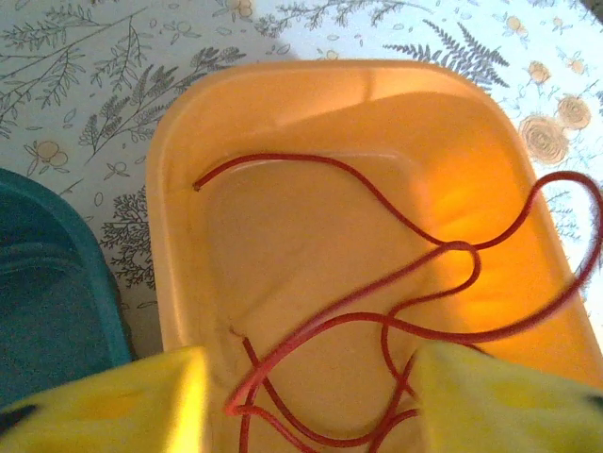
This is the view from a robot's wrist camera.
Operator: Is the spot at [268, 290] farther from the camera than the spot at [468, 421], or is it the other way around? Reply in plain English.
Robot: In terms of distance to the camera, between the spot at [268, 290] and the spot at [468, 421] the larger belongs to the spot at [268, 290].
Operator: Is the spot at [394, 383] more remote from the camera than the spot at [534, 210]?
Robot: yep
Operator: What's the distance from my viewpoint to the spot at [379, 358]? Measure in mm. Reply in plain English.
Robot: The distance between the lens and the spot at [379, 358] is 190 mm.
Operator: Work out whether the spot at [195, 431] or the spot at [143, 195] is the more distant one. Reply in plain English.
Robot: Measured from the camera, the farther of the spot at [195, 431] and the spot at [143, 195] is the spot at [143, 195].
